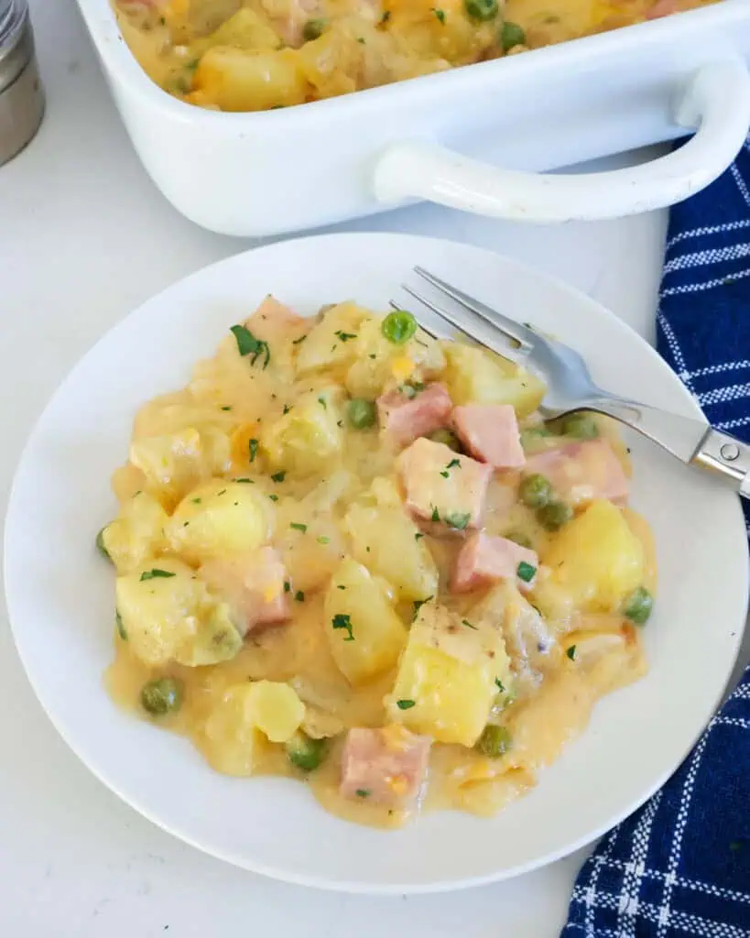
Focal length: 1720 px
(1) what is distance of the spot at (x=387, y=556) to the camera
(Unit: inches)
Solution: 18.0
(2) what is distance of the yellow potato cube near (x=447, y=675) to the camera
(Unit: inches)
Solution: 17.0
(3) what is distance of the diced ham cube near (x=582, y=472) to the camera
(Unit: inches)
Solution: 19.0
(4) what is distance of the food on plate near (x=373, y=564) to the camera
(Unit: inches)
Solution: 18.0
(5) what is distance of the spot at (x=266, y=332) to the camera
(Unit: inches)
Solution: 20.1
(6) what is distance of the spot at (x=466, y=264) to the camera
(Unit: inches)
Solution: 20.9
